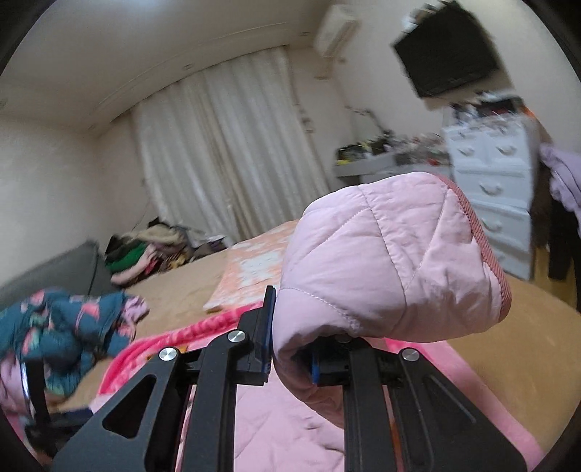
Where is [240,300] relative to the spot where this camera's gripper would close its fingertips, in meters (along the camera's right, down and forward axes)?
(-0.171, 0.182, 0.622)

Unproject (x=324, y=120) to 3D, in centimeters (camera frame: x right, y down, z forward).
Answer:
(44.7, -148.3, 249.1)

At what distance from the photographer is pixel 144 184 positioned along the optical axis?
7.845 feet

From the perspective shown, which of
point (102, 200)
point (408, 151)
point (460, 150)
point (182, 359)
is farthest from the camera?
point (102, 200)

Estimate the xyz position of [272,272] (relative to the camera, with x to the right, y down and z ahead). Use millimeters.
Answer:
(-67, 137, 889)

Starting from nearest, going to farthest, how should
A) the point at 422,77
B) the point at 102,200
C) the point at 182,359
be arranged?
the point at 182,359 < the point at 422,77 < the point at 102,200

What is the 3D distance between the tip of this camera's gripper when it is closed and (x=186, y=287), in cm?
118.5

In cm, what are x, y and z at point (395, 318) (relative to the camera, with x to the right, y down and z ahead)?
(4.2, 3.2, 7.8)

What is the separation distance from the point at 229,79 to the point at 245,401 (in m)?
2.997

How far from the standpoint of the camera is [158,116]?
2.148 meters

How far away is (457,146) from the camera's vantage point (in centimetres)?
85.4

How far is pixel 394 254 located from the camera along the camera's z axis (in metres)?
0.091

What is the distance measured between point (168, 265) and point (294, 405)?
2.090 m

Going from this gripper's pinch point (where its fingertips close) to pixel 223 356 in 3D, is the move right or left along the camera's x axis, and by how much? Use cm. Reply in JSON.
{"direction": "left", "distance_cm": 2.3}

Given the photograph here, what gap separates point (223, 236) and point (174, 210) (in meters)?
0.711

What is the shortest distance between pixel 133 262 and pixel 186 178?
119.3 cm

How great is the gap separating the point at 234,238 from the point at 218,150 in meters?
1.061

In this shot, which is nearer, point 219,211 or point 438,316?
point 438,316

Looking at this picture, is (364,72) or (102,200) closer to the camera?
(364,72)

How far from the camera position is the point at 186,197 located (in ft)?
8.157

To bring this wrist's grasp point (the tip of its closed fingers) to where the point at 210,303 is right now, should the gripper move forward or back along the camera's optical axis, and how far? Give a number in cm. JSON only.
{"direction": "forward", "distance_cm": 65.8}

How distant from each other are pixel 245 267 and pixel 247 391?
78.7cm

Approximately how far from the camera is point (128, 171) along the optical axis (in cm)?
232.1

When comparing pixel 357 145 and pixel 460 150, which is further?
pixel 357 145

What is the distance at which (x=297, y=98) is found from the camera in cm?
236.7

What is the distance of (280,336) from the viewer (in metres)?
0.077

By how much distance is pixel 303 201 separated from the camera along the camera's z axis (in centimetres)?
269.3
